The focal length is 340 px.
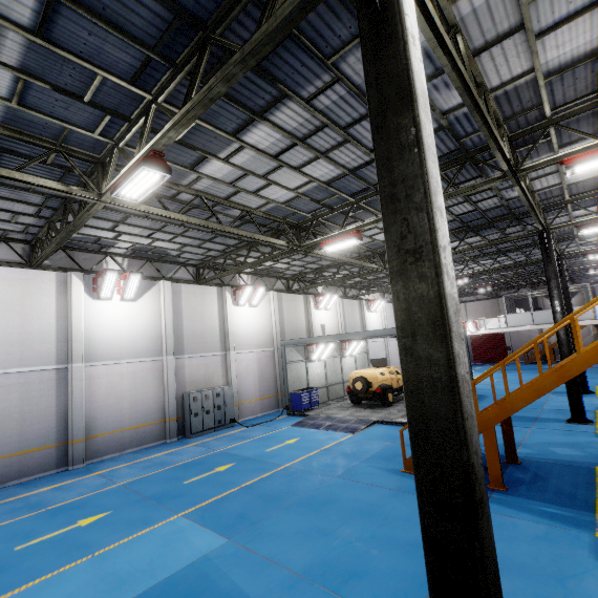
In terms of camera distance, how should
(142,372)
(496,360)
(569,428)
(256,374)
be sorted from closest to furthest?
(569,428), (142,372), (256,374), (496,360)

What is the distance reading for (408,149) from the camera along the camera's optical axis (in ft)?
9.59

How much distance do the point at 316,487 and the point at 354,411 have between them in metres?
9.55

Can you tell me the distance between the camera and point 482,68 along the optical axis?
22.8 ft

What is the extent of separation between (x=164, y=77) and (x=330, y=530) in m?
9.74

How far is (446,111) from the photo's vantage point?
8141mm

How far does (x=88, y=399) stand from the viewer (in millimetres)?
13832

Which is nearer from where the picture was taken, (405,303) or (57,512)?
(405,303)

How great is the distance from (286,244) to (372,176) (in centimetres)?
420

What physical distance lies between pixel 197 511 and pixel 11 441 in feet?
27.8

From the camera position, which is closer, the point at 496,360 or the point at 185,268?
the point at 185,268

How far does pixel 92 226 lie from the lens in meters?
12.5

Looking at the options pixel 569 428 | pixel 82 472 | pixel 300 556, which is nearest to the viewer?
pixel 300 556

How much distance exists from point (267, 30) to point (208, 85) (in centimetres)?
131

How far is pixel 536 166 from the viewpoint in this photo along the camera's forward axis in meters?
8.96

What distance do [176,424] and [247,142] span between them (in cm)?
1367

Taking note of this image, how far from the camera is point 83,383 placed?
44.6 ft

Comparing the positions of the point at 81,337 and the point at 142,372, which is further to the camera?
the point at 142,372

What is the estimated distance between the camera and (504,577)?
17.8ft

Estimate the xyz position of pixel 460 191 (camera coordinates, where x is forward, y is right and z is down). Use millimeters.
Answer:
(10088, 4713, -3144)

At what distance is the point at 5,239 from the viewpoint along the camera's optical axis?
12658 millimetres

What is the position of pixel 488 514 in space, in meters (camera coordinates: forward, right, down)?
(2.65, 1.49, 1.71)

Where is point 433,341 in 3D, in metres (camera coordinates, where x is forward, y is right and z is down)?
(2.69, 1.07, 0.34)
